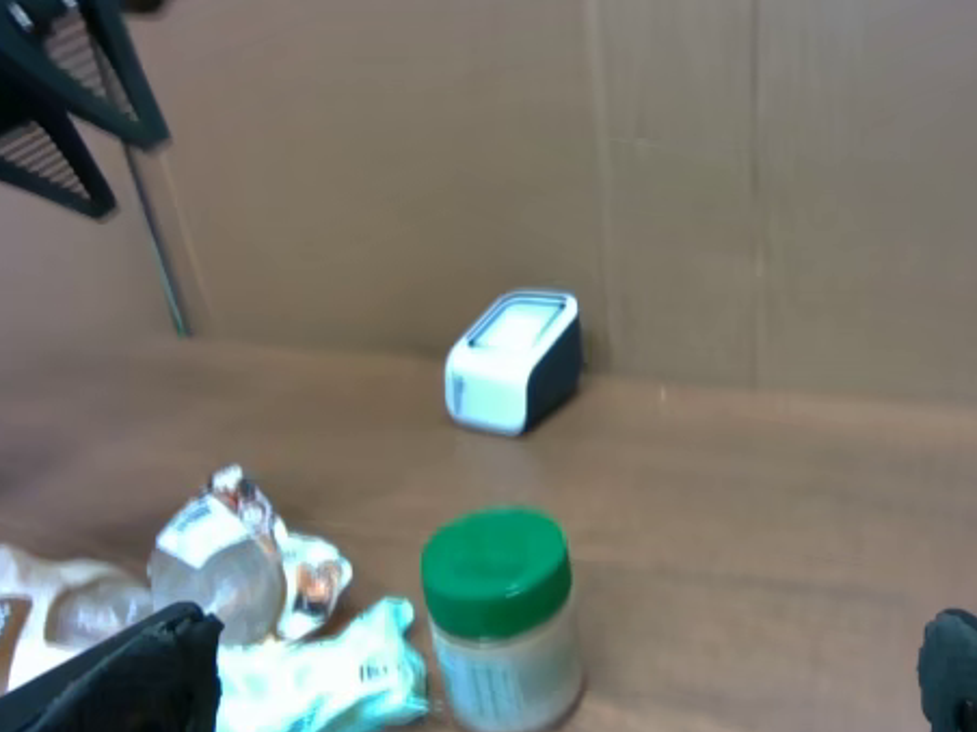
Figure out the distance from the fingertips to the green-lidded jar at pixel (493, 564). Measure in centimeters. 21.5 centimetres
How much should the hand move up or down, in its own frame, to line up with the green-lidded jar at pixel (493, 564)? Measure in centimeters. down: 12.4 centimetres
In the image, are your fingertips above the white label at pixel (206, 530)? no
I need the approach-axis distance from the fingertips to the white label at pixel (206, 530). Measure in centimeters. 26.4 centimetres
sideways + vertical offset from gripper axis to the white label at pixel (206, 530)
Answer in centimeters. left: 22.5 centimetres and down: 17.6 centimetres
